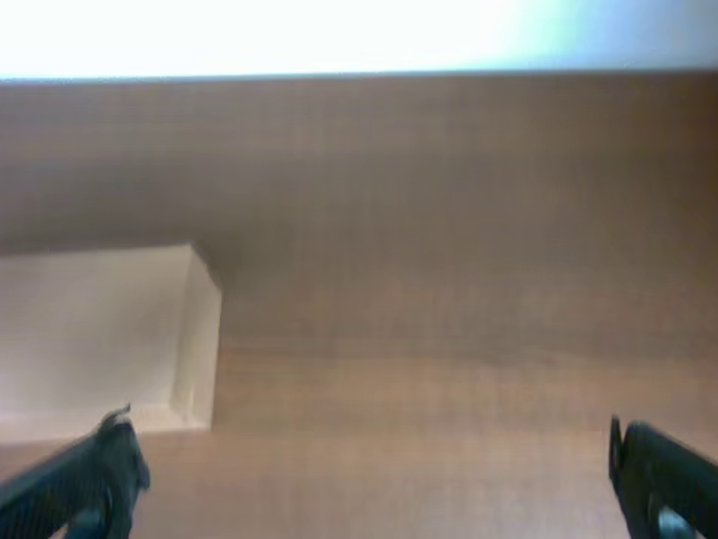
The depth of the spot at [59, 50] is 64.5 cm.
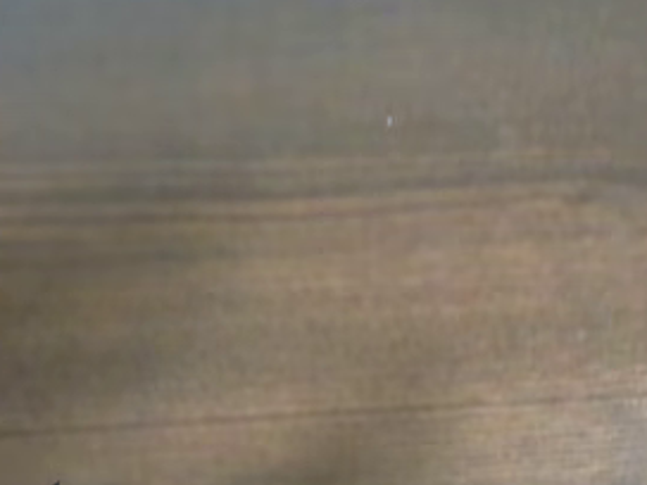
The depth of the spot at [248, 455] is 21.6 cm.
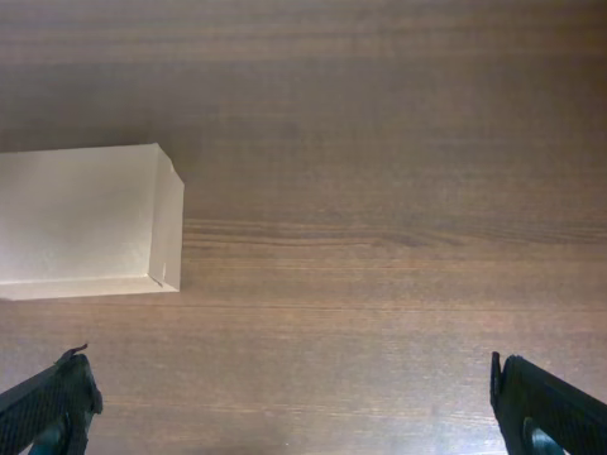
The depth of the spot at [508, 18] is 59.3 cm.
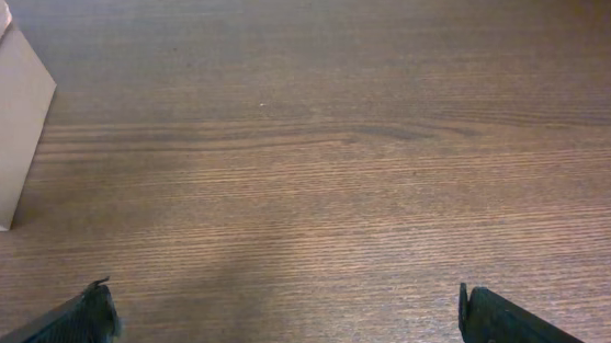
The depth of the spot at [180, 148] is 25.4 cm.
